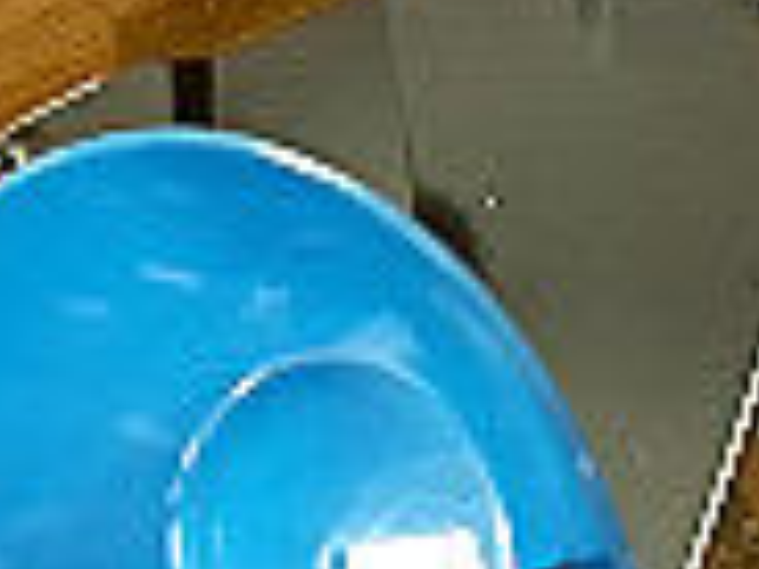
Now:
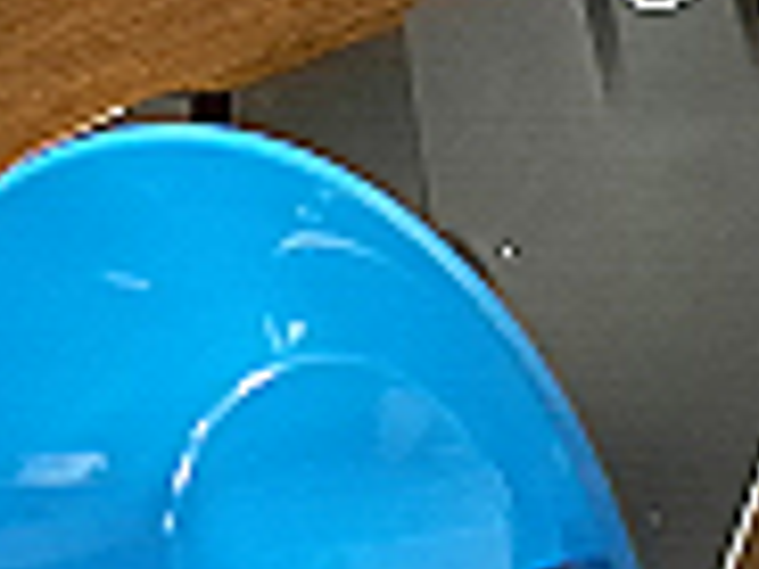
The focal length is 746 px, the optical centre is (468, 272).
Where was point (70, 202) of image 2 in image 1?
on the gripper
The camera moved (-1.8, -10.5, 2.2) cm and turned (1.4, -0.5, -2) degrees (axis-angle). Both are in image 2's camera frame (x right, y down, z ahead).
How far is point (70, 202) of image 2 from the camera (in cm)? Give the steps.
Match in image 1: it moves with the camera, so can't triangulate
Estimated depth: about 15.8 cm
